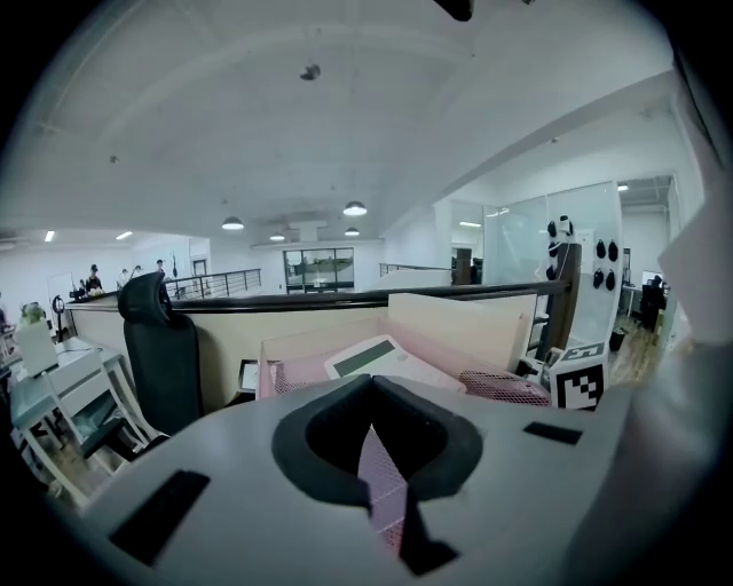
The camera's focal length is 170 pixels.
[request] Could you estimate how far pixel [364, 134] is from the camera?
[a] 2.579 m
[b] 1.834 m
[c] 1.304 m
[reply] [a] 2.579 m
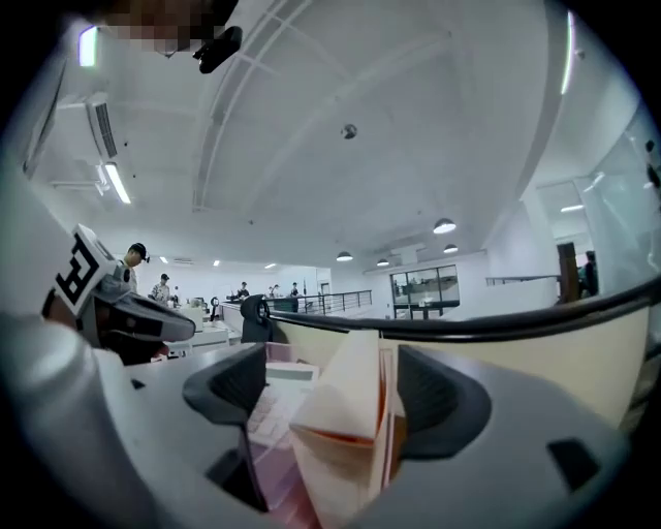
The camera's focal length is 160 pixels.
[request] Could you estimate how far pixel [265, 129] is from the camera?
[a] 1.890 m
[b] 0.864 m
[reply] [a] 1.890 m
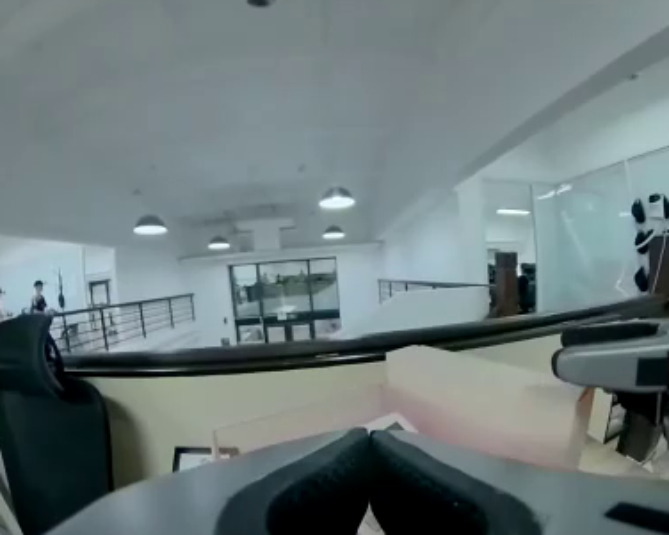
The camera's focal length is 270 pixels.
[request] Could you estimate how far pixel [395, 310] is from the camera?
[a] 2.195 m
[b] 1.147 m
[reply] [a] 2.195 m
